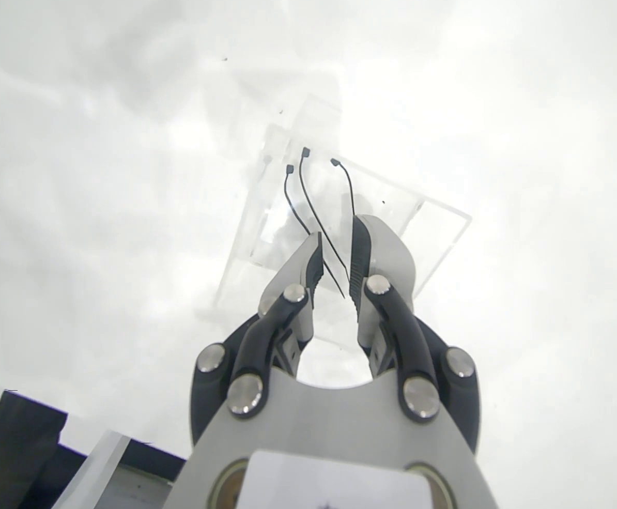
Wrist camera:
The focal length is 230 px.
Input: What's the spatial distance between point <186, 249> and point <365, 128> in inches?
Output: Close to 5.2 in.
Input: Which would the camera see as farther away: point <264, 339> or point <494, 91>?
Output: Point <494, 91>.
Input: What's the distance from my viewpoint to point <142, 226> in inches?
Output: I'd say 6.0 in.
